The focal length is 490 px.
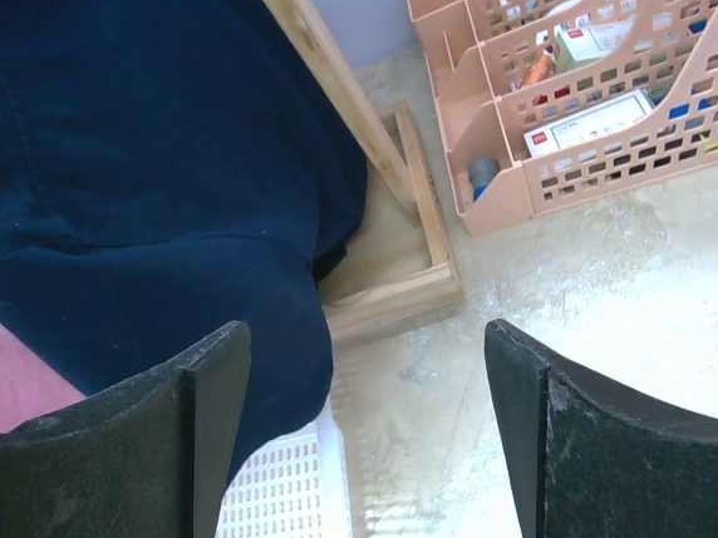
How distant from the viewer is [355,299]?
463mm

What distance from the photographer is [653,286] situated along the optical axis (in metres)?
0.412

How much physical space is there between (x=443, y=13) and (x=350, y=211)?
25.2 cm

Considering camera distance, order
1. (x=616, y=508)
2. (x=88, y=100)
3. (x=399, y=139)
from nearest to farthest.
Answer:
(x=616, y=508) → (x=88, y=100) → (x=399, y=139)

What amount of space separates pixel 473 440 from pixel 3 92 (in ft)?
1.307

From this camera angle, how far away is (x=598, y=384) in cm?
9.1

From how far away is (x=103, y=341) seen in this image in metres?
0.219

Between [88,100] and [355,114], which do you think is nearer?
[88,100]

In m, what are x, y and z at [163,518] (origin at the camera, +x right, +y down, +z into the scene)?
(-0.035, 0.045, 0.087)

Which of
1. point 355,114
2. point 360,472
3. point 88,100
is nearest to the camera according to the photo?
point 88,100

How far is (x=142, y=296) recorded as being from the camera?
23.1cm

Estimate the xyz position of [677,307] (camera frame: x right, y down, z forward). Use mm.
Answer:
(263, 32, 397)

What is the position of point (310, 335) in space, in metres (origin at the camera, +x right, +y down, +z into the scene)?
(-0.032, 0.044, 0.325)

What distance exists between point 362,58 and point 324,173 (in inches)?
12.15

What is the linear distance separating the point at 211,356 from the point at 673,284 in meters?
0.418

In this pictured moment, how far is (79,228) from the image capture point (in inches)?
8.74

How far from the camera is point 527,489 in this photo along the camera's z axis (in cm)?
10.8

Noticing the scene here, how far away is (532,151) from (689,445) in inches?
18.14

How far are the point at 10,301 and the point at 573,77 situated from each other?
1.485 feet

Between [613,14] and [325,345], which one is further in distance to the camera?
[613,14]

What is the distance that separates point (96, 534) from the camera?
0.226 ft

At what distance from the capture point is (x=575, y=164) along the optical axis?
0.425 metres
